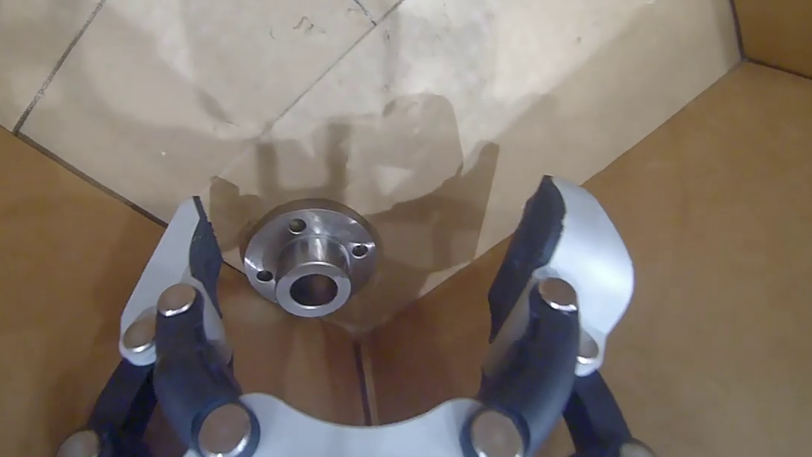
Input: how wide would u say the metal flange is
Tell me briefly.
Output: Roughly 6.3 cm.
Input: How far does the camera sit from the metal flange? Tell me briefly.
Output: Maybe 16.2 cm.
